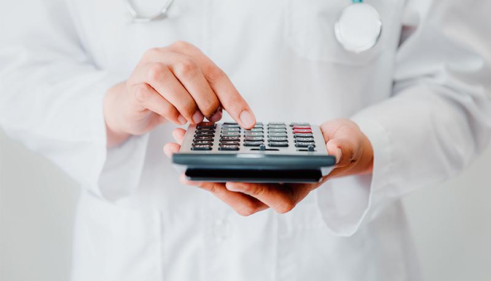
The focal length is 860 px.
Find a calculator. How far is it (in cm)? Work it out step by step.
Location: (254, 154)
Endpoints: (174, 154), (335, 158)
Size in pixels = sqrt((335 - 174)**2 + (158 - 154)**2) = 161 px
True size ~ 13.5 cm
Distance = focal length * true size / size in pixels = 860 * 13.5 / 161 = 72.1 cm
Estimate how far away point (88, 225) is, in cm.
97.3
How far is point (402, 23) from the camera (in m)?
0.95
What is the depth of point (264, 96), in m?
0.91
